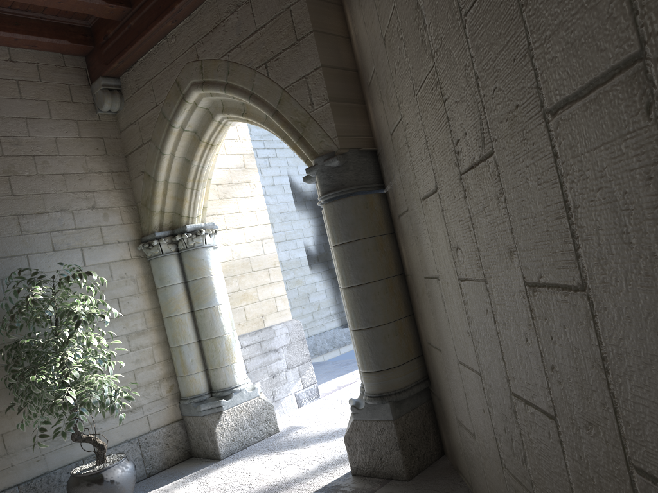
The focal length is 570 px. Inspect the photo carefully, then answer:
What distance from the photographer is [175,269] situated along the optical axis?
431 cm

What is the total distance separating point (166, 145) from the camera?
401 cm

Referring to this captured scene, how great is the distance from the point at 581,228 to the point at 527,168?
0.75ft

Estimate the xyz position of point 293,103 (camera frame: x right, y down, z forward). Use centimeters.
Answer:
(-20, -93, 312)

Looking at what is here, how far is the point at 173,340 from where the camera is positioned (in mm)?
4302

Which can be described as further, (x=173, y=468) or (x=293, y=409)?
(x=293, y=409)

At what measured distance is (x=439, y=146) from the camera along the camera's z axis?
1.88m

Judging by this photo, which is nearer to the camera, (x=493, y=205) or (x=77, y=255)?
(x=493, y=205)

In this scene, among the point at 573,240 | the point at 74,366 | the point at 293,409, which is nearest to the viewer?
the point at 573,240

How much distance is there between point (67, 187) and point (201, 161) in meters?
0.97

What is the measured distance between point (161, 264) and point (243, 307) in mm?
934

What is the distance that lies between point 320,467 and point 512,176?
8.66 feet

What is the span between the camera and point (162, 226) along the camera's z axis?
4.34 m

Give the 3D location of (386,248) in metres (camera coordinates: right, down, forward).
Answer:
(0.31, -0.13, 3.08)

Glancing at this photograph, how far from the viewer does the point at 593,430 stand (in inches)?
47.2

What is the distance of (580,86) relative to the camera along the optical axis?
94 cm

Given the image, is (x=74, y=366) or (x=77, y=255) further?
(x=77, y=255)

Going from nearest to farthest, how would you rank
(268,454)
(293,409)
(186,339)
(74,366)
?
(74,366) < (268,454) < (186,339) < (293,409)

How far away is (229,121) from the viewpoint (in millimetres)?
3867

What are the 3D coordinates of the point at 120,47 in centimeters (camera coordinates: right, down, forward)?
(-145, -157, 396)

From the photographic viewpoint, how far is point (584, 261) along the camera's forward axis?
107 centimetres

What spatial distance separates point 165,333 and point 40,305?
4.16ft

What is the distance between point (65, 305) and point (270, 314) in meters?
2.05
